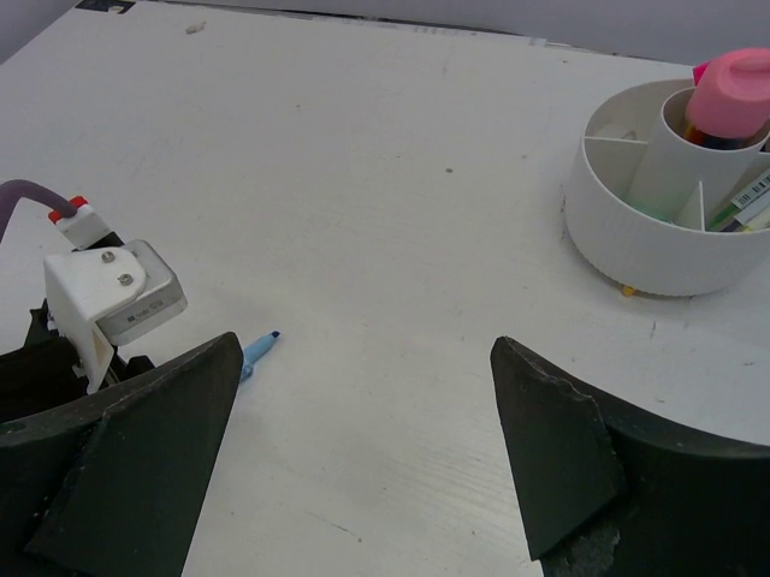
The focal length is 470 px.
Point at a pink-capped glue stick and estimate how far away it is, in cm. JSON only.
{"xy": [728, 107], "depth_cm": 26.3}
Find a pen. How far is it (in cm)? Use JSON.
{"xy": [255, 351], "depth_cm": 37.8}
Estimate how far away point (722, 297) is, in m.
0.355
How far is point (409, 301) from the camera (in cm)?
39.1
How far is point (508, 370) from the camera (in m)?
0.134
